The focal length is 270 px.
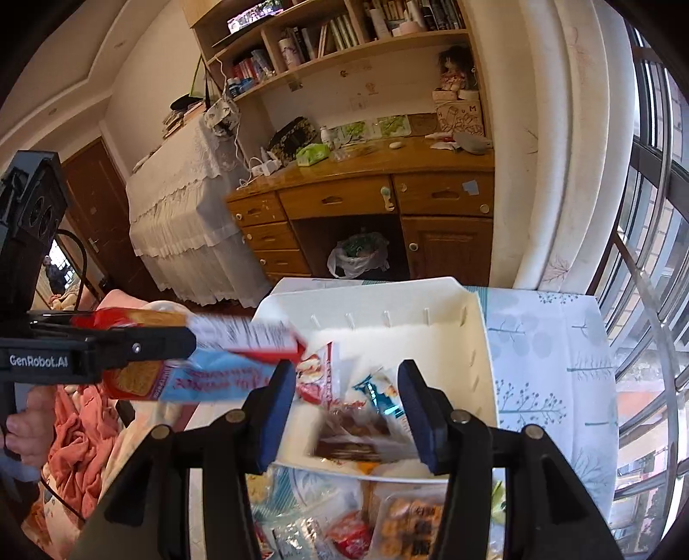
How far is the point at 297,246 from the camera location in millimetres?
1198

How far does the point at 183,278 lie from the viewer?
66.12 inches

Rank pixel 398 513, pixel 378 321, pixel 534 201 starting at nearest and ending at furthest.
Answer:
1. pixel 398 513
2. pixel 534 201
3. pixel 378 321

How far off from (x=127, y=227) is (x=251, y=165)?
2.170m

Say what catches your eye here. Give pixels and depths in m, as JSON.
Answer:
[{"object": "brown chocolate packet", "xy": [357, 435], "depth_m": 0.282}, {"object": "leaf-print tablecloth", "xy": [550, 379], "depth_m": 0.261}, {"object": "white bin", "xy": [482, 344], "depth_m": 0.260}]

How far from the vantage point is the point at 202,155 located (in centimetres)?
107.1

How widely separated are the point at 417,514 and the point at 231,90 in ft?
5.225

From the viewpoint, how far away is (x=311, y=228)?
4.030 feet

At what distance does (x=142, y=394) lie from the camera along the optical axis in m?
0.112

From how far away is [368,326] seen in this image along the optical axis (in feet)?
1.368

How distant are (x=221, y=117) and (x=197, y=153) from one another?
236 millimetres

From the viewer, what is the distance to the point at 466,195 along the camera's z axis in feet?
2.341

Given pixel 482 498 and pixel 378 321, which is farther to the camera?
pixel 378 321

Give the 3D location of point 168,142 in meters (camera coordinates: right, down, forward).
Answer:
(-1.119, -0.974, 1.166)

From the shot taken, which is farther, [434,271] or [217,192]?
[217,192]

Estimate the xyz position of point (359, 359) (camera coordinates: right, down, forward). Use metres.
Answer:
(0.020, 0.093, 0.383)

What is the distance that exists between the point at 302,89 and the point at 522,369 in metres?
1.519

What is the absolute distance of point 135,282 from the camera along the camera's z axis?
247.5 cm
